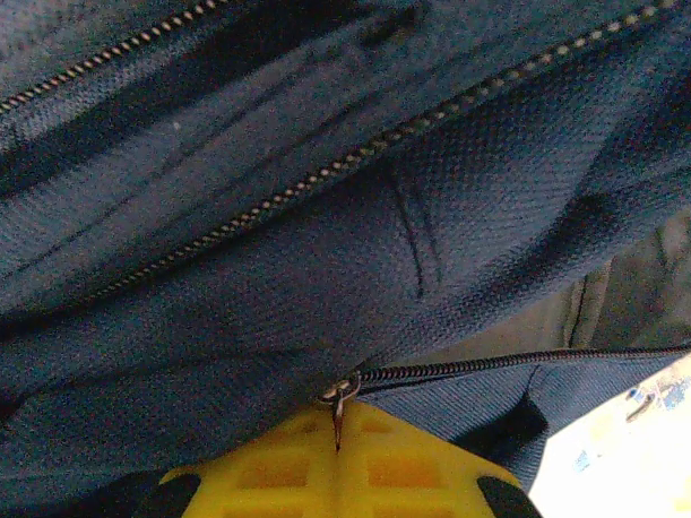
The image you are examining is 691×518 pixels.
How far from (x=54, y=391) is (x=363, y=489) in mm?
65

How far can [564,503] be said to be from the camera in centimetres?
25.3

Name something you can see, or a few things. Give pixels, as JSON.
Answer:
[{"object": "student bag", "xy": [319, 251]}]

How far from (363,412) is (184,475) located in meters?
0.035

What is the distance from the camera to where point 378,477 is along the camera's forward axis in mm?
70

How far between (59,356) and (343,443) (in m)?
0.058

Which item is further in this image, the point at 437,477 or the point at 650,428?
the point at 650,428

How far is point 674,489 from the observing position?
0.944 feet

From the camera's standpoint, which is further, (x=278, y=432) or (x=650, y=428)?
(x=650, y=428)

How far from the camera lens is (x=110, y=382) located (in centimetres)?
8.6

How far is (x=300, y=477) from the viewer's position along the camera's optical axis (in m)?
0.070

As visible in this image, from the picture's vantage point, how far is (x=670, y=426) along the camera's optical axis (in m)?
0.289

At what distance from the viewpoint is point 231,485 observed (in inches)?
2.42

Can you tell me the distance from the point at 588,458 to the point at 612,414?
0.101ft

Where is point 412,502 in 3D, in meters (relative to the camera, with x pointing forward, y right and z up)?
(0.059, 0.009, -0.033)

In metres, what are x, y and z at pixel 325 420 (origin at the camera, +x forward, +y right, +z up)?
(0.082, -0.004, -0.030)

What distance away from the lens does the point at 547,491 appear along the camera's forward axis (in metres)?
0.250

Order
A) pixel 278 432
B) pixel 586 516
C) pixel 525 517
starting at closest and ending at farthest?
pixel 525 517
pixel 278 432
pixel 586 516
